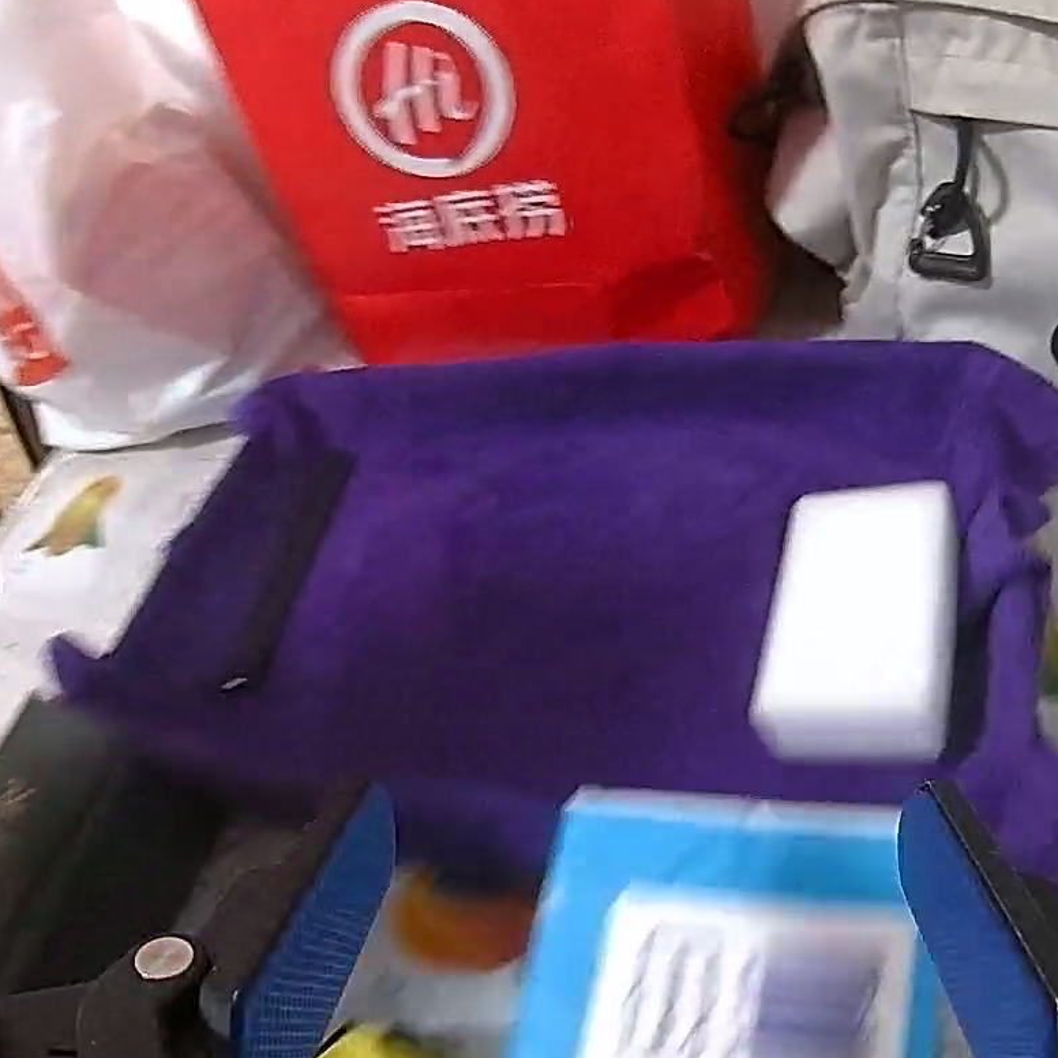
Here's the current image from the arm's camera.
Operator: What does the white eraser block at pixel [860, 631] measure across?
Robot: 5.3 cm.
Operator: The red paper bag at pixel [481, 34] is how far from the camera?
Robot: 28.0 cm.
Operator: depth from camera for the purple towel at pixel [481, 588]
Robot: 32.0 cm.
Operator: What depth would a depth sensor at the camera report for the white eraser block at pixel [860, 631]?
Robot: 22.5 cm.
